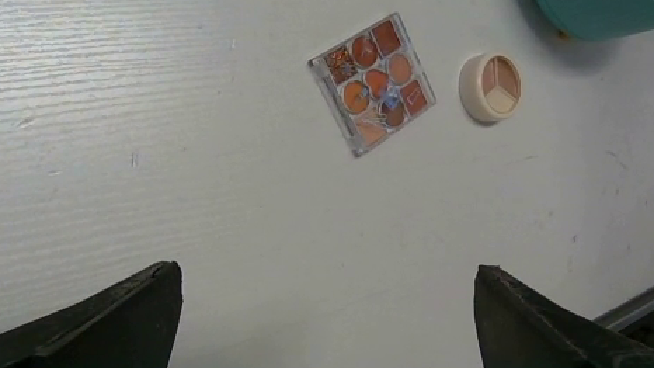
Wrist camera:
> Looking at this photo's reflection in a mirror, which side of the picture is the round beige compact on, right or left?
left
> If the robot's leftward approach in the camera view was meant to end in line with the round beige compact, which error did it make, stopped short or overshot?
overshot
